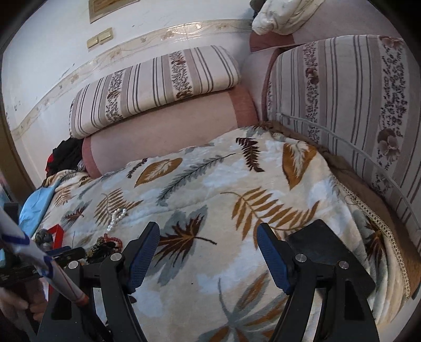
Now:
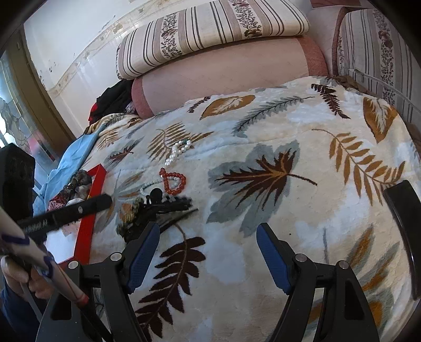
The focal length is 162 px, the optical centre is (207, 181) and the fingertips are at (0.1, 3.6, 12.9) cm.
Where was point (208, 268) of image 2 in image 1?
[139, 307]
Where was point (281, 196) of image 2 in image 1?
[188, 255]
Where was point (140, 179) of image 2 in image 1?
[90, 241]
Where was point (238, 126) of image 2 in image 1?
[162, 195]
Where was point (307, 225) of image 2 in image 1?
[206, 275]
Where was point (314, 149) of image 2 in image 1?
[219, 212]
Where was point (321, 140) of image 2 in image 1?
[226, 202]
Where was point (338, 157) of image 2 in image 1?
[240, 216]
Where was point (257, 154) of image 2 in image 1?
[174, 221]
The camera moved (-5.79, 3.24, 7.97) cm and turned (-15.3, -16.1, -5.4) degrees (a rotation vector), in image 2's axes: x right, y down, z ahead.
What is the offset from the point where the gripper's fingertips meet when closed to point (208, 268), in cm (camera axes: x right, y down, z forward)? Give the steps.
Match in image 1: (139, 307)
Lens distortion: too large to triangulate
Depth by eye: about 14.8 cm
Right of the camera: about 0.1 cm
Down from the camera: about 8.9 cm
Offset = (right, down, depth) - fingertips = (0.1, 8.9, 14.8) - (0.1, 3.6, 12.9) = (0.0, 5.3, 1.9) cm
Between the fingers? no
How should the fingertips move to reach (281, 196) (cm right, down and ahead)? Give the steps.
Match in image 1: (188, 255)
Lens distortion: too large to triangulate
Depth by eye: about 17.9 cm
Right of the camera: about 8.9 cm
Down from the camera: about 1.8 cm
Offset = (right, down, depth) - fingertips = (8.9, 1.8, 17.9) - (0.1, 3.6, 12.9) = (8.8, -1.8, 5.0) cm
Between the fingers? no
